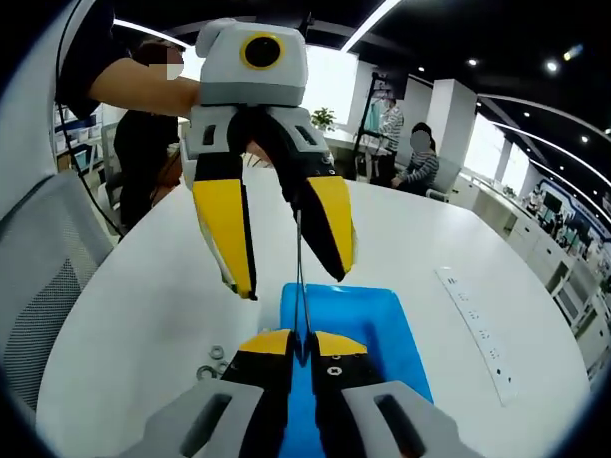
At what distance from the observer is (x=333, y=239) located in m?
0.091

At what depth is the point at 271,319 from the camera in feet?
0.709

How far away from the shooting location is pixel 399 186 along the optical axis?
1.858 meters

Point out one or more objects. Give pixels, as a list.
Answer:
- tweezers [301, 314]

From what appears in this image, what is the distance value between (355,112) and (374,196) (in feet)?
12.944

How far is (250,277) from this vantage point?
0.076m

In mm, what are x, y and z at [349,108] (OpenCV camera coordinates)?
(887, -2445, 3714)

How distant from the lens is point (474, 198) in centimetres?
216.9

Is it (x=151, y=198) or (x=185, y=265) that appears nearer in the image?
(x=185, y=265)

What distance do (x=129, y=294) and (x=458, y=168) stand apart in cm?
255.9

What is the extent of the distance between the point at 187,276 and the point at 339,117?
4333 mm

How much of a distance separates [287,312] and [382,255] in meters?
0.230

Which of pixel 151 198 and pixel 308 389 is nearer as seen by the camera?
pixel 308 389

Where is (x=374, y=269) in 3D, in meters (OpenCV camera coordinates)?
(0.110, 0.064, 0.321)

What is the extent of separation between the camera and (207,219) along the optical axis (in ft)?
0.250

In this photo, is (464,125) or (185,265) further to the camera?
(464,125)

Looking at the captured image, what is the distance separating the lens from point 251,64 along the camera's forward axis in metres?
0.104

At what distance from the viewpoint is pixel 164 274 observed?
234 millimetres
